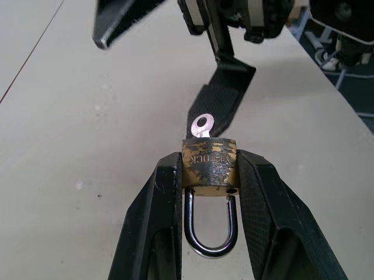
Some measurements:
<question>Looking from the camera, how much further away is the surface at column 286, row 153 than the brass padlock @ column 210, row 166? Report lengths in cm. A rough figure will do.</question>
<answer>12 cm.</answer>
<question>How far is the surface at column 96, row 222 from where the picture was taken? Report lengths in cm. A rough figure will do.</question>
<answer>16 cm.</answer>
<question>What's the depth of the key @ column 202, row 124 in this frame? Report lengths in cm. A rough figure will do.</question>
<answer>12 cm.</answer>
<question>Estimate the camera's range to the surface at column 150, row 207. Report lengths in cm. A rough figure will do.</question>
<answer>6 cm.</answer>
